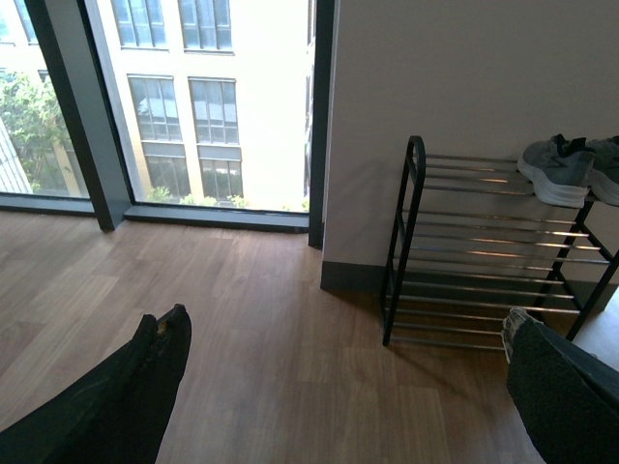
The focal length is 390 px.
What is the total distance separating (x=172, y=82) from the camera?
1.367 meters

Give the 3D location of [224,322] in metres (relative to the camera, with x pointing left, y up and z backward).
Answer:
(0.233, -0.235, -1.057)

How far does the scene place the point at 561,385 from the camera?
3.09 inches

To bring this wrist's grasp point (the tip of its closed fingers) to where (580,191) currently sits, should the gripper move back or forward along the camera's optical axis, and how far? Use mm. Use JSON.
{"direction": "forward", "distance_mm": 572}

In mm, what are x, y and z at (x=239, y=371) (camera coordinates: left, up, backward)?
(168, -322, -919)

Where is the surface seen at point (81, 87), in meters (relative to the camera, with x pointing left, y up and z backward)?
(0.748, 0.490, -1.255)

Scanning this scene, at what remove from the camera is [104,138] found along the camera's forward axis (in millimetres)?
1393

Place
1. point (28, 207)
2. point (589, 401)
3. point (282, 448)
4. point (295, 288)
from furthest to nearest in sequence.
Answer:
point (28, 207)
point (295, 288)
point (282, 448)
point (589, 401)

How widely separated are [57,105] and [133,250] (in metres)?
0.625

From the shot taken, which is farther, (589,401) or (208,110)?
(208,110)

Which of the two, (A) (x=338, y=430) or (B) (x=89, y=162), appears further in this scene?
(B) (x=89, y=162)

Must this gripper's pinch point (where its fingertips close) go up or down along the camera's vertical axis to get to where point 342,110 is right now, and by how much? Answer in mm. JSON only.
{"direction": "up", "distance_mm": 303}

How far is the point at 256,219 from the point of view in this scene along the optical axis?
1467mm

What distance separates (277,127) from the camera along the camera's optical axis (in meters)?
1.383

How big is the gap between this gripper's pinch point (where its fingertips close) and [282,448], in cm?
78.7

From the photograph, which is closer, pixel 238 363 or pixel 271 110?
pixel 238 363

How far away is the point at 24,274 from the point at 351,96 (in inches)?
46.66

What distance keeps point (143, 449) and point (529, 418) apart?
0.086 m

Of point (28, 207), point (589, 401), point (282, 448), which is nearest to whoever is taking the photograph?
point (589, 401)

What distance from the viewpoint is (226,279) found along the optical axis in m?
1.210

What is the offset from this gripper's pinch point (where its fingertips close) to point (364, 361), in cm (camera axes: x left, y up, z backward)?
(-12.4, -28.3, -84.2)

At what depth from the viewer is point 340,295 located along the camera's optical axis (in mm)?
1135

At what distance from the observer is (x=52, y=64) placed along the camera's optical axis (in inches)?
46.73

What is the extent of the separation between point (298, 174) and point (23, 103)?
1.067 metres

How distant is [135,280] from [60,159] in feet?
2.367

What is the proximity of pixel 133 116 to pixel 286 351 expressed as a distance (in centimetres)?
108.3

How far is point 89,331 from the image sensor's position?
1039mm
